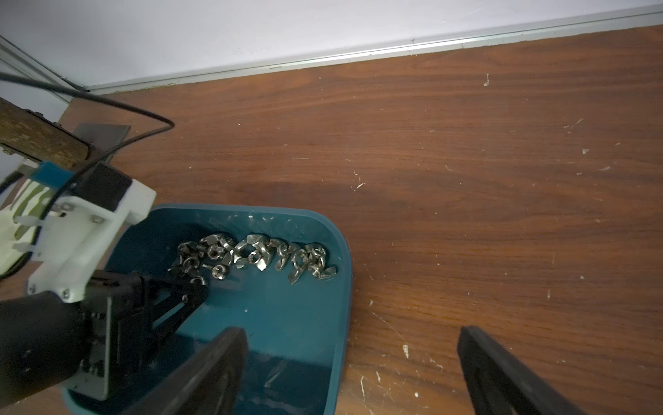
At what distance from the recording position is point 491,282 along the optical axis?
0.207 m

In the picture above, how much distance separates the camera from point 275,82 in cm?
39.8

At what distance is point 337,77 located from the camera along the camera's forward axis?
366 millimetres

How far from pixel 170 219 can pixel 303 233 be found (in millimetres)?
149

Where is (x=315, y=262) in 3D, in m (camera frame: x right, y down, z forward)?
(-0.027, 0.052, 0.240)

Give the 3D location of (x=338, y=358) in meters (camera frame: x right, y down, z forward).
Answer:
(-0.002, 0.090, 0.150)

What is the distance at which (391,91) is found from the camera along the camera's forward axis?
0.329 metres

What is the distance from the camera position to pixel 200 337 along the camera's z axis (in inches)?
9.57

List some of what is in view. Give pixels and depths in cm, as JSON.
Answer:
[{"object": "storage box", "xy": [287, 324], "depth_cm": 22.7}]

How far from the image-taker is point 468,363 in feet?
0.295

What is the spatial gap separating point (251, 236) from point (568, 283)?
0.295m

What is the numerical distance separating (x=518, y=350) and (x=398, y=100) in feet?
0.938

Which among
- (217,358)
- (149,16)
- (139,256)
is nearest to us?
(217,358)

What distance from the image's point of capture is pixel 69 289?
0.150 meters

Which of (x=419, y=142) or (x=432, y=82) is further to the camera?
(x=432, y=82)

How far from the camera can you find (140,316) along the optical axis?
16.9 cm

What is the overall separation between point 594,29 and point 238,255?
0.510 metres
